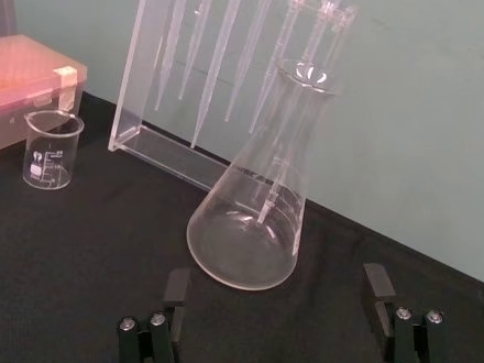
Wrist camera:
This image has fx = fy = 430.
1. Before I go further, how long is the small plastic cup near (55, 130)?
(A) 36 millimetres
(B) 60 millimetres
(B) 60 millimetres
2. In this picture, how far from the camera is the small plastic cup near (55, 130)?
(A) 600 millimetres
(B) 1100 millimetres
(C) 327 millimetres
(D) 2017 millimetres
(C) 327 millimetres
3. i need the depth for the conical flask near (243, 232)
(A) 1395 millimetres
(B) 859 millimetres
(C) 326 millimetres
(D) 529 millimetres
(C) 326 millimetres
